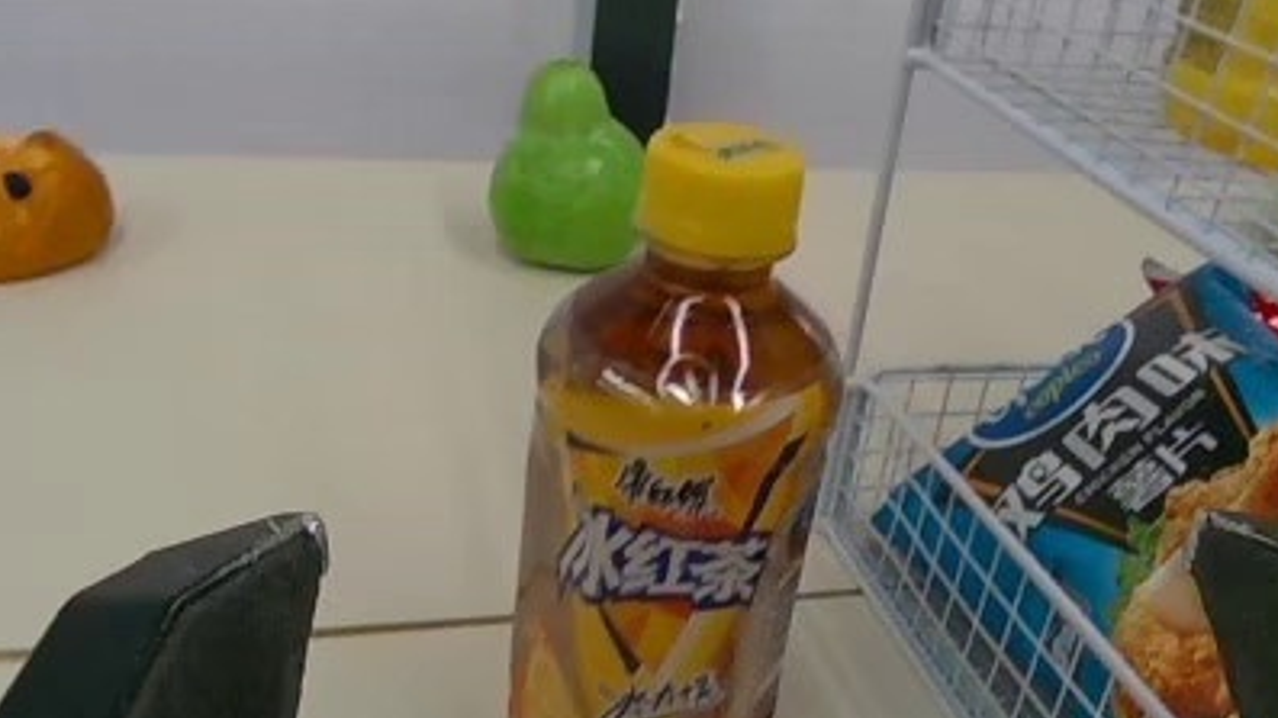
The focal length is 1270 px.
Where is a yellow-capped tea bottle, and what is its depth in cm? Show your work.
Pixel: (671, 529)
Edge pixels: (529, 469), (815, 492)
Span in the image = √((815 − 529)² + (492 − 469)²) = 287 px
Actual span ≈ 5.8 cm
Distance from the camera = focal length × actual span / span in the image = 1270 × 5.8 / 287 = 25.7 cm
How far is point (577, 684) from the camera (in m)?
0.27
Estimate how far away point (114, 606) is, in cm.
7.6
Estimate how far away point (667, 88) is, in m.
0.82
